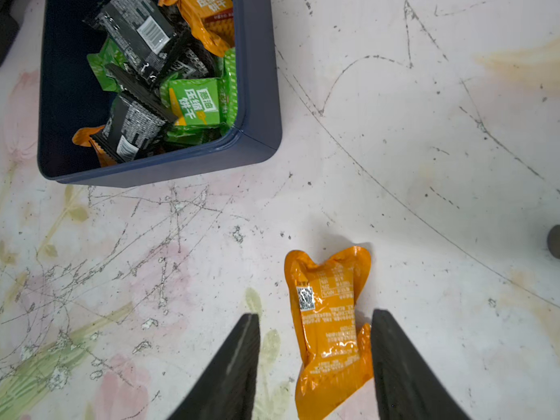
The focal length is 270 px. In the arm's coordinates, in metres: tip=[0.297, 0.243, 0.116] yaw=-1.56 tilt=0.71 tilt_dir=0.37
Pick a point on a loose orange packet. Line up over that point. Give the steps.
Loose orange packet: pixel (326, 313)
Where the gripper would land: (350, 285)
Gap right in the image: about -0.014 m
Gap up in the image: about -0.015 m
Image right, in the arm's axes = (cos(yaw), sin(yaw)) = (cos(-1.56), sin(-1.56)) = (0.011, -1.000)
Image up, in the arm's axes = (-sin(yaw), cos(yaw)) = (1.000, 0.011)
Move = gap right * image right + gap up * image up = -0.014 * (0.011, -1.000) + (-0.015) * (1.000, 0.011) = (-0.015, 0.014) m
New position = tip + move = (0.297, 0.243) + (-0.015, 0.014) = (0.282, 0.257) m
Length of the move = sqrt((-0.015)^2 + 0.014^2) = 0.021 m
Lined up before the move (within 0.02 m)? 0.021 >= 0.02, so no
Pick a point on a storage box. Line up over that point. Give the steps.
Storage box: pixel (258, 81)
Where the gripper would land: (350, 285)
Gap right in the image: about -0.059 m
Gap up in the image: about 0.127 m
Image right, in the arm's axes = (cos(yaw), sin(yaw)) = (cos(-1.56), sin(-1.56)) = (0.011, -1.000)
Image up, in the arm's axes = (-sin(yaw), cos(yaw)) = (1.000, 0.011)
Move = gap right * image right + gap up * image up = -0.059 * (0.011, -1.000) + 0.127 * (1.000, 0.011) = (0.126, 0.060) m
New position = tip + move = (0.297, 0.243) + (0.126, 0.060) = (0.423, 0.303) m
Length of the move = sqrt(0.126^2 + 0.060^2) = 0.140 m
Lined up before the move (within 0.02 m)? 0.140 >= 0.02, so no
